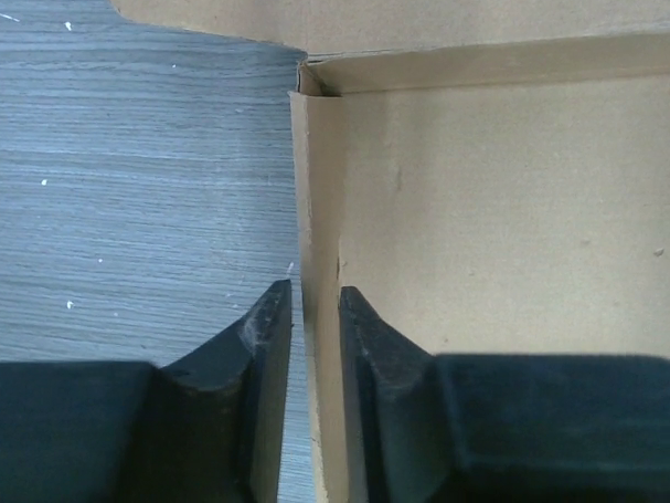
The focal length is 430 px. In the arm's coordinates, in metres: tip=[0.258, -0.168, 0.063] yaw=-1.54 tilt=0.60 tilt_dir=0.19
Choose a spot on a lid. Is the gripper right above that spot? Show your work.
Lid: pixel (325, 13)
Spot straight below the gripper: (310, 289)
Gap right in the picture: about 0.003 m
Gap up in the picture: about 0.089 m
Picture right, in the arm's axes = (cos(yaw), sin(yaw)) = (cos(-1.54), sin(-1.54)) = (0.031, -1.000)
Picture up, in the arm's axes = (-sin(yaw), cos(yaw)) = (1.000, 0.031)
Move = gap right * picture right + gap up * picture up = 0.003 * (0.031, -1.000) + 0.089 * (1.000, 0.031) = (0.089, 0.000) m
Target = tip + move = (0.258, -0.168) + (0.089, 0.000) = (0.347, -0.168) m
Distance to move = sqrt(0.089^2 + 0.000^2) = 0.089 m
Lined up (within 0.02 m)? 0.089 >= 0.02, so no
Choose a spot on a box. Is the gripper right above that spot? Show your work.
Box: pixel (482, 113)
Spot straight below the gripper: (310, 289)
Gap right in the picture: about 0.063 m
Gap up in the picture: about 0.059 m
Picture right, in the arm's axes = (cos(yaw), sin(yaw)) = (cos(-1.54), sin(-1.54)) = (0.031, -1.000)
Picture up, in the arm's axes = (-sin(yaw), cos(yaw)) = (1.000, 0.031)
Move = gap right * picture right + gap up * picture up = 0.063 * (0.031, -1.000) + 0.059 * (1.000, 0.031) = (0.061, -0.061) m
Target = tip + move = (0.258, -0.168) + (0.061, -0.061) = (0.319, -0.229) m
Distance to move = sqrt(0.061^2 + (-0.061)^2) = 0.086 m
Lined up (within 0.02 m)? 0.086 >= 0.02, so no
